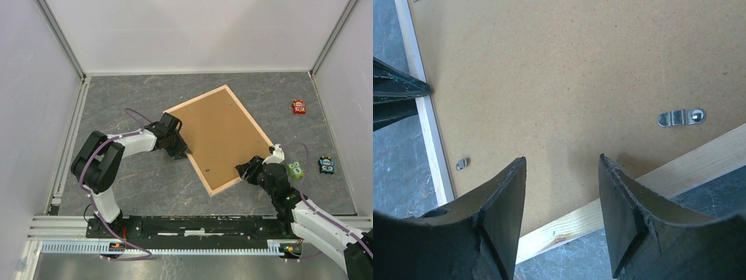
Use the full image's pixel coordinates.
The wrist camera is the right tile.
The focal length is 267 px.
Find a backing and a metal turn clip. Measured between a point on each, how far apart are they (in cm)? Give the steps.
Backing: pixel (582, 58), depth ≈ 17.8 cm
Metal turn clip: pixel (681, 116), depth ≈ 13.8 cm
Offset across the image ≈ 6.4 cm
Depth offset = 17.8 - 13.8 = 4.0 cm
Straight-line distance = sqrt(offset across the image^2 + depth offset^2) = sqrt(6.4^2 + 4.0^2) = 7.5 cm
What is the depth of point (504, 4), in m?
0.229
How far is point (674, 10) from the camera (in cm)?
14.5
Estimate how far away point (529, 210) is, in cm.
19.6
